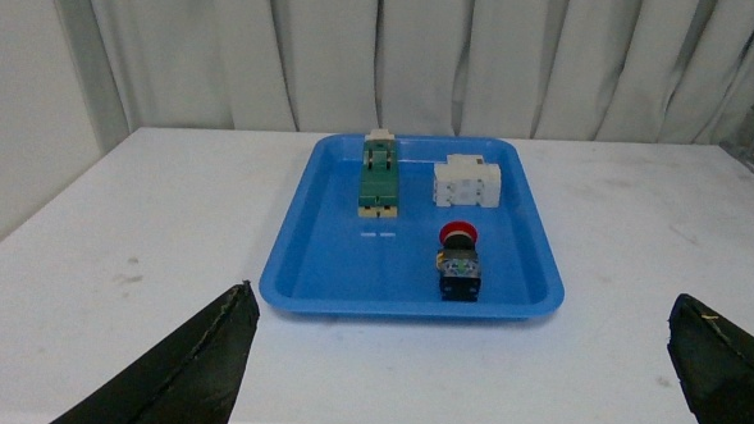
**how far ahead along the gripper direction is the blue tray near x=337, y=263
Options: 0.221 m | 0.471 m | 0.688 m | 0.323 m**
0.323 m

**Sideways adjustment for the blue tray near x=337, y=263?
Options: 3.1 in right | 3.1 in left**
3.1 in left

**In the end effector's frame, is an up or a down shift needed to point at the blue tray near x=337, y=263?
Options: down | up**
down

